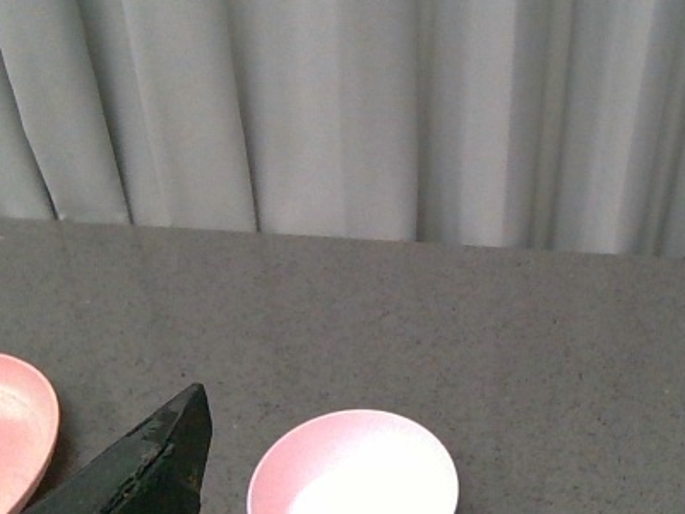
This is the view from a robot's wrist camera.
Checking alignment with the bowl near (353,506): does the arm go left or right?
left
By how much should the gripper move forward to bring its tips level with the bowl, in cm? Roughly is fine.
22
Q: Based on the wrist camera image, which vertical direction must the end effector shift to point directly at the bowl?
down
